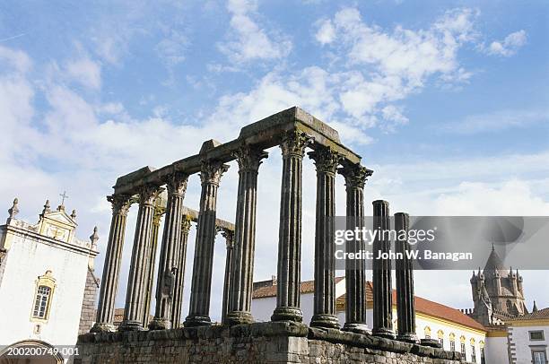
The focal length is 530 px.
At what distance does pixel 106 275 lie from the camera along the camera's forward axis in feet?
66.6

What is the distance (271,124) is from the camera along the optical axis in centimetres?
1563

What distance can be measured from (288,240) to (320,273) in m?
1.48

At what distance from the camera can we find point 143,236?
19797 millimetres

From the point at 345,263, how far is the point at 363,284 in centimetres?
87

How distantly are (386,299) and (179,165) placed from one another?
8407mm

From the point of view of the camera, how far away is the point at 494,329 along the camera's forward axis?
53.4m

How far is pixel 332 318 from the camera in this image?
14266mm

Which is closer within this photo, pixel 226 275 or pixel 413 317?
pixel 413 317

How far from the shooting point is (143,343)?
16891 millimetres

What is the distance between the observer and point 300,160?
14.9 metres

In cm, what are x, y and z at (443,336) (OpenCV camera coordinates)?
(1338, 1224, 4222)

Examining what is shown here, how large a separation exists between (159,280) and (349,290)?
647 centimetres

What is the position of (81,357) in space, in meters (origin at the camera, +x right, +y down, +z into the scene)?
(-6.96, 6.31, 19.20)

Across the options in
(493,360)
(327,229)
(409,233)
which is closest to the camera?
(327,229)

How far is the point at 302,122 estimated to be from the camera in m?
15.1

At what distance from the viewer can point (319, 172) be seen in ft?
51.9

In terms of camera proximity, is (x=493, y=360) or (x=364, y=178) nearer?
(x=364, y=178)

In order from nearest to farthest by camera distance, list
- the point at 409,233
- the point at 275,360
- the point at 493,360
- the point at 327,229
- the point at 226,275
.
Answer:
the point at 275,360 < the point at 327,229 < the point at 409,233 < the point at 226,275 < the point at 493,360

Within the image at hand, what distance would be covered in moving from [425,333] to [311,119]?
28.5 m

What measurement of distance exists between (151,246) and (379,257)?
359 inches

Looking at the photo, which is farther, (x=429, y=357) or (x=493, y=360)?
(x=493, y=360)

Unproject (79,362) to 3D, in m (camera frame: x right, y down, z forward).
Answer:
(-7.00, 6.49, 19.16)
